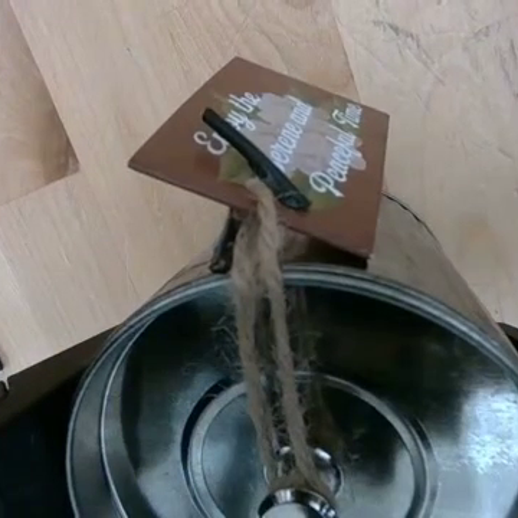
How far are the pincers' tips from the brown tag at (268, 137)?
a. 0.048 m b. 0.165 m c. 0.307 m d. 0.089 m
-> a. 0.048 m
